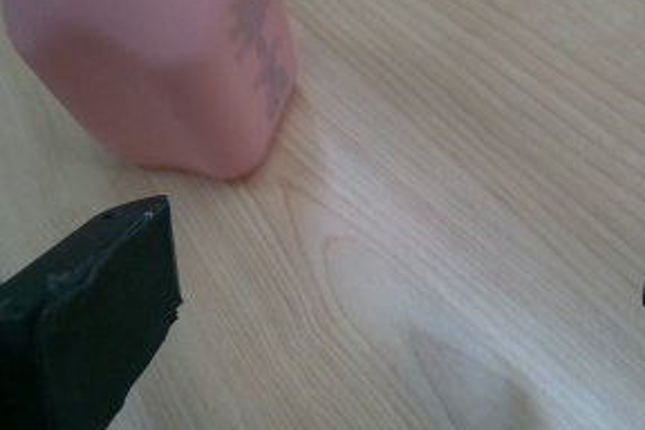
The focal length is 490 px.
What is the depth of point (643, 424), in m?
0.14
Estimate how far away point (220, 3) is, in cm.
13.5
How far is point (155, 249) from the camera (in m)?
0.08
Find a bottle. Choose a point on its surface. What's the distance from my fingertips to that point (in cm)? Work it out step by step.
Where the fingertips would meet: at (405, 211), depth ~ 11.2 cm
Bottle: at (148, 25), depth ~ 12.6 cm
Forward = object depth - fingertip depth = 12.6 - 11.2 = 1.4 cm
Right of the fingertips ~ -6.5 cm
Down from the fingertips ~ -4.7 cm
Distance = sqrt(forward**2 + right**2 + down**2) = sqrt(1.4**2 + (-6.5)**2 + (-4.7)**2) = 8.1 cm
